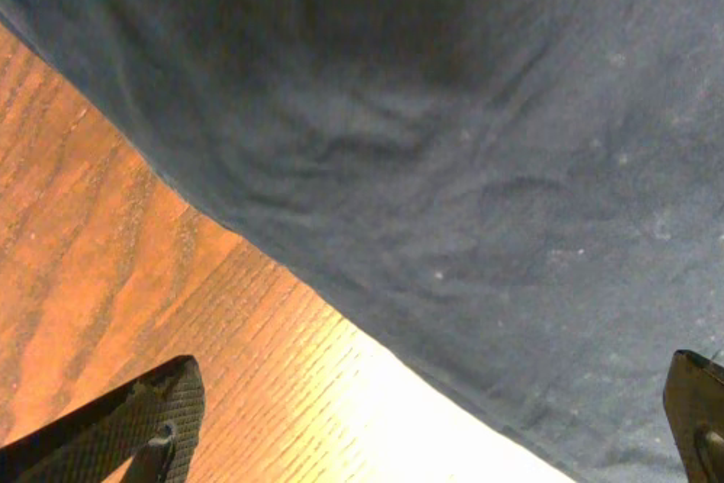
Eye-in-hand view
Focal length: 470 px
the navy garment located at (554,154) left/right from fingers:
Right: 4.7 cm
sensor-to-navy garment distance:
18.0 cm
